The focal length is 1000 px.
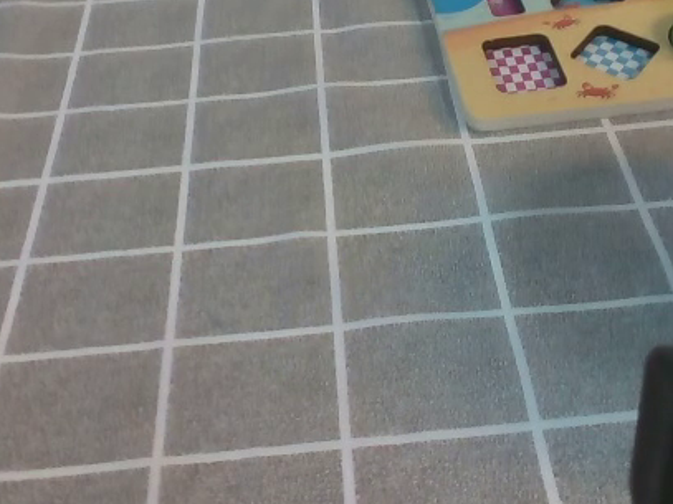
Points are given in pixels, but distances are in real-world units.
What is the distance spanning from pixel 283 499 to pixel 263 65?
18.9cm

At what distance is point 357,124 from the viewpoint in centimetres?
34.7

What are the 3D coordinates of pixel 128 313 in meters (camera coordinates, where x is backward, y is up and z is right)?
(-0.295, -0.018, -0.061)

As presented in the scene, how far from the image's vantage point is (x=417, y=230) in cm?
30.7

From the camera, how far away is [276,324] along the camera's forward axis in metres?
0.29

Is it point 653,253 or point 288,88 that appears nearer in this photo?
point 653,253

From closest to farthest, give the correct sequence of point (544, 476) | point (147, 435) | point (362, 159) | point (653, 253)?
point (544, 476)
point (147, 435)
point (653, 253)
point (362, 159)

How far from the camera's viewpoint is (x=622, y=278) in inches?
11.24

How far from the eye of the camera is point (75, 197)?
1.100 ft

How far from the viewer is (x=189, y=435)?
0.26 metres

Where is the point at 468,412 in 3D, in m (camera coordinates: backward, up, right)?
(-0.258, -0.041, 0.034)

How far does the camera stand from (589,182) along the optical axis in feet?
1.04

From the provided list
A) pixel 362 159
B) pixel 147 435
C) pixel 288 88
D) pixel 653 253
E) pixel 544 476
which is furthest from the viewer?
pixel 288 88

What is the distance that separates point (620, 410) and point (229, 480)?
0.10m

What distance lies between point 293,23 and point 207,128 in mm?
71

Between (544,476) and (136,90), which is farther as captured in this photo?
(136,90)

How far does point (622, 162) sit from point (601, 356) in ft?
0.27

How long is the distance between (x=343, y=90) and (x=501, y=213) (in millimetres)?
87

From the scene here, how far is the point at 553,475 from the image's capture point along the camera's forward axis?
243mm

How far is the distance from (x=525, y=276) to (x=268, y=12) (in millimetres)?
179

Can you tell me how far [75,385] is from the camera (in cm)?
27.7

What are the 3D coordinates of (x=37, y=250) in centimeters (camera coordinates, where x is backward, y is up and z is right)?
(-31.8, 0.1, -9.4)

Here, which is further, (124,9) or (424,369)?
(124,9)
